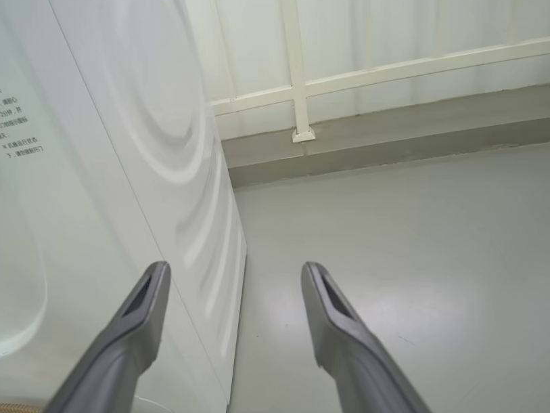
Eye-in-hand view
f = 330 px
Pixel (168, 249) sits 13.5 inches from the camera.
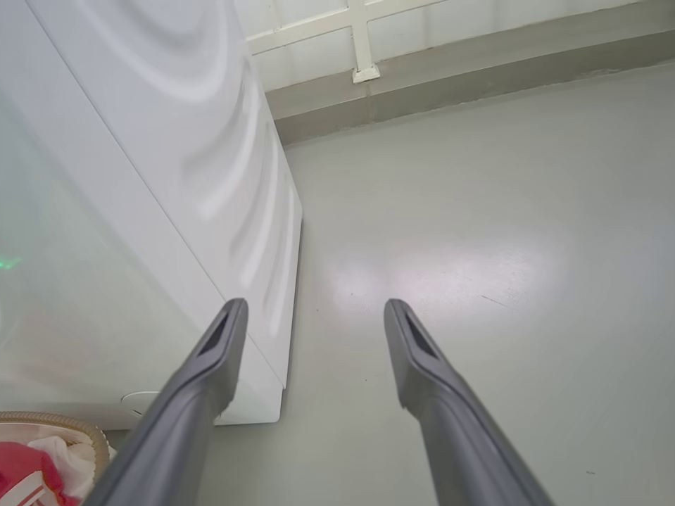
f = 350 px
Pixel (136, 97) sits 8.6 inches from the camera.
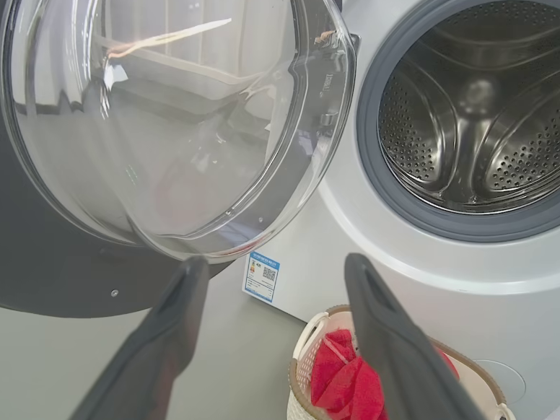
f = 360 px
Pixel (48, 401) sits 20.0 inches from the camera.
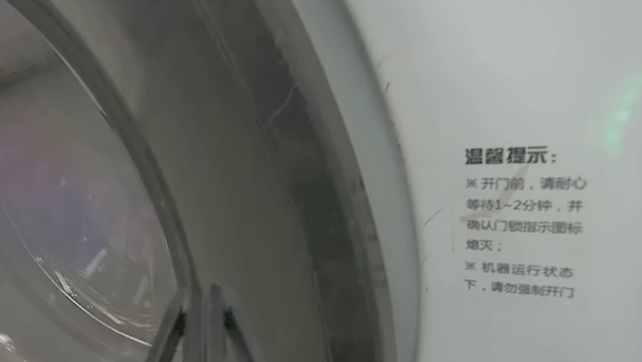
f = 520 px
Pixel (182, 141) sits 5.9 inches from the camera.
